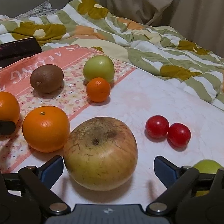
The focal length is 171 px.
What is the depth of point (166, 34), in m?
1.018
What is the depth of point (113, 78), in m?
0.311
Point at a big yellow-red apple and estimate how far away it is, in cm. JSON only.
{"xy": [100, 153], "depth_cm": 13.5}
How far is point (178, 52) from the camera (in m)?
0.855
